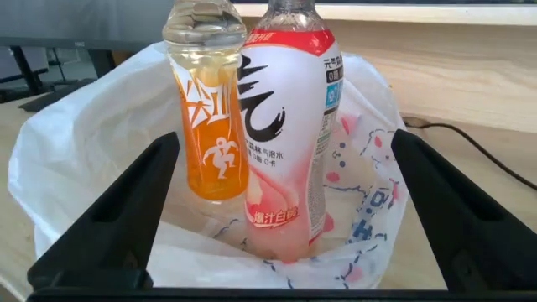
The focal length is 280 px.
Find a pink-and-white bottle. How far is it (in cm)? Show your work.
Position in the image: (285, 133)
Edges: (246, 131), (331, 131)
Size in the image = 331 − 246 = 85 px
Actual size ≈ 5.2 cm
Distance = focal length × actual size ÷ size in the image = 280 × 5.2 ÷ 85 = 17.1 cm
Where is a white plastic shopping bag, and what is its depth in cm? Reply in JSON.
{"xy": [75, 168], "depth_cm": 18.2}
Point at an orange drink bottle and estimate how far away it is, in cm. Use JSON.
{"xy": [206, 109], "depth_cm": 22.4}
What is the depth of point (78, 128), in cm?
18.1
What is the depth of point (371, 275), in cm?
18.6
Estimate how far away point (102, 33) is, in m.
0.494
